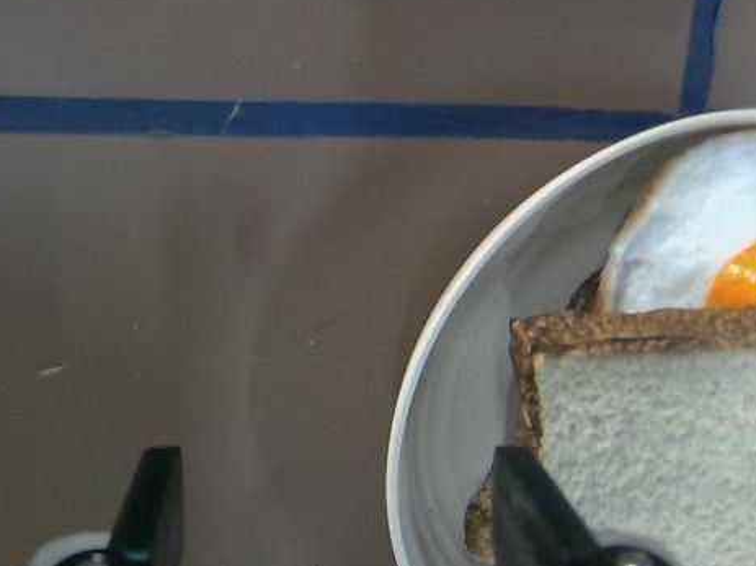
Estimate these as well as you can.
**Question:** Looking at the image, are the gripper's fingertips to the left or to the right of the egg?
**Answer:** left

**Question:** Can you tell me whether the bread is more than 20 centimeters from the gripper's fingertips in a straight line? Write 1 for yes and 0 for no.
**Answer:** 0

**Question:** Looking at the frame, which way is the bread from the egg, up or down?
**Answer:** down

